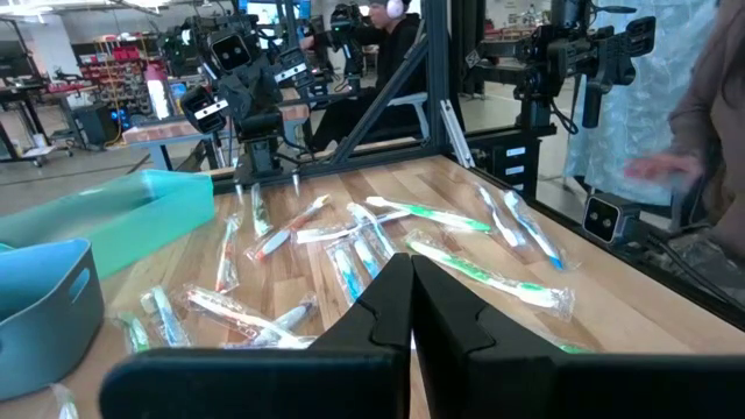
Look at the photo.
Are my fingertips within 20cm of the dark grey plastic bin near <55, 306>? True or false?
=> false
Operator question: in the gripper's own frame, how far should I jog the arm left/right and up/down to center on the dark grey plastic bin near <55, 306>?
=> left by 27.6cm / down by 12.3cm
